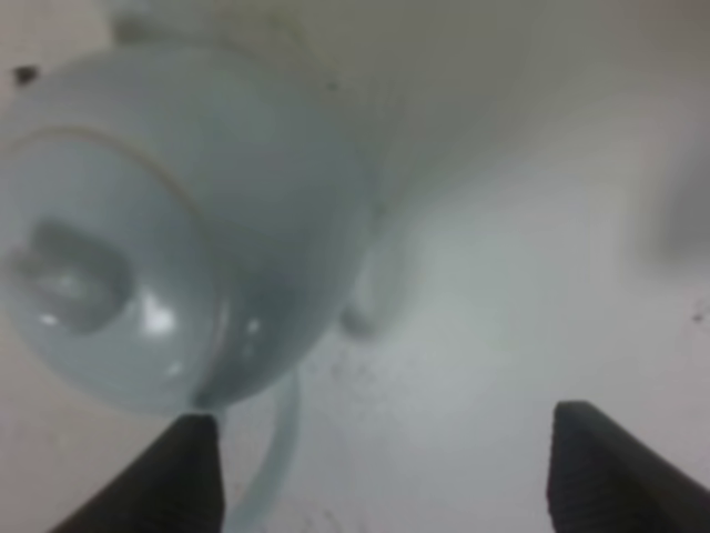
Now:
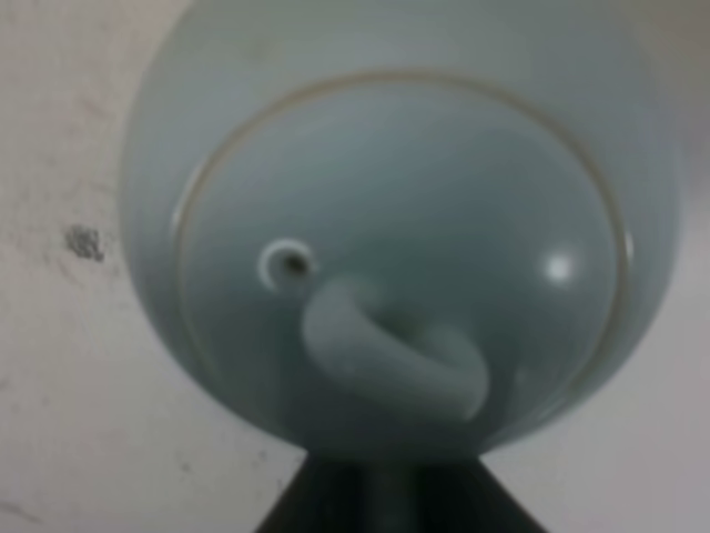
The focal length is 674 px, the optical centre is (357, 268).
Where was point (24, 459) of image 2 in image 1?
[63, 499]
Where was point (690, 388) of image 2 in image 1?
[557, 385]
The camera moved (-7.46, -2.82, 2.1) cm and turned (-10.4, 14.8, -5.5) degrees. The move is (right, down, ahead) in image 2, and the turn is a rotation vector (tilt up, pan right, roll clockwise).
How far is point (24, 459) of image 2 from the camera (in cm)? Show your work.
In image 1: (63, 499)
Lens distortion: small
Corrected for the turn = (63, 499) rotated by (10.4, -14.8, 5.5) degrees = (-175, 354)
Disparity in x = -175 - 24 = -199 px
Pixels from centre = -175 - 357 = -532 px
Depth = (focal length * move right - pixels from centre * move ahead) / disparity = (674 * (-7.46) - (-532) * 2.1) / (-199) = (-5028.04 - (-1117.2)) / (-199) = -3910.84 / (-199) = 19.7 cm
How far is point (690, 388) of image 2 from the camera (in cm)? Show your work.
In image 1: (557, 385)
Lens distortion: small
Corrected for the turn = (557, 385) rotated by (10.4, -14.8, 5.5) degrees = (370, 268)
Disparity in x = 370 - 690 = -320 px
Pixels from centre = 370 - 357 = 13 px
Depth = (focal length * move right - pixels from centre * move ahead) / disparity = (674 * (-7.46) - 13 * 2.1) / (-320) = (-5028.04 - 27.3) / (-320) = -5055.34 / (-320) = 15.8 cm
